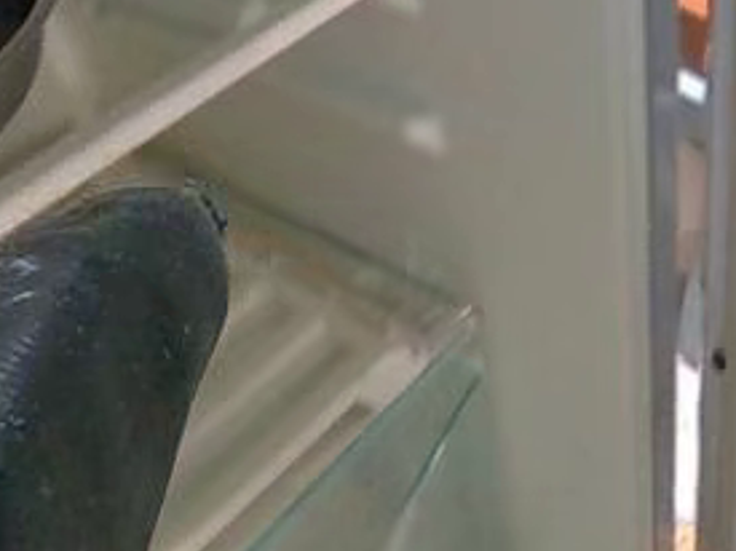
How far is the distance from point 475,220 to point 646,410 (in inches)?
4.41

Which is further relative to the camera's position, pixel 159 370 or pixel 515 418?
pixel 515 418

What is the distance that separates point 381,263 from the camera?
505 mm

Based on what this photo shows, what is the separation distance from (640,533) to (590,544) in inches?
1.80

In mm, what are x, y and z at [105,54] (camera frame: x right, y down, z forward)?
(-132, -113, 565)

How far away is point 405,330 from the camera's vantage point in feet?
1.575

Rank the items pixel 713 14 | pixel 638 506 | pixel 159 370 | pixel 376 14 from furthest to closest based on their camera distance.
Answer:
pixel 638 506 → pixel 376 14 → pixel 713 14 → pixel 159 370

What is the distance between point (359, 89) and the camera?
0.441 meters

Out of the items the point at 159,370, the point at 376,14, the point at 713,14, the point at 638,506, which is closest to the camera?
the point at 159,370

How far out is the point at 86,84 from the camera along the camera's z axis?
594 mm

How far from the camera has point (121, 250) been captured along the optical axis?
0.086m

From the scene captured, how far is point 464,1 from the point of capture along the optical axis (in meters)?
0.372

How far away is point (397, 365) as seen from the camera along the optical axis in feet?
1.539

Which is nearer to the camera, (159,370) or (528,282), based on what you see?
(159,370)

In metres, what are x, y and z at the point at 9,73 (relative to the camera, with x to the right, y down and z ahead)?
(-0.100, -0.057, 0.316)

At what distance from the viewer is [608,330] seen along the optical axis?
0.445 m

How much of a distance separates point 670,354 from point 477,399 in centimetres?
11.8

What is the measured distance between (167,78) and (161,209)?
9.58 inches

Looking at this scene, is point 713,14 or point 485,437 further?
point 485,437

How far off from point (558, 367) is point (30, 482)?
43.4cm

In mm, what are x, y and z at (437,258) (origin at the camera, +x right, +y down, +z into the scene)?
(31, -8, 486)

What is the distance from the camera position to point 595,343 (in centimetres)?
45.8
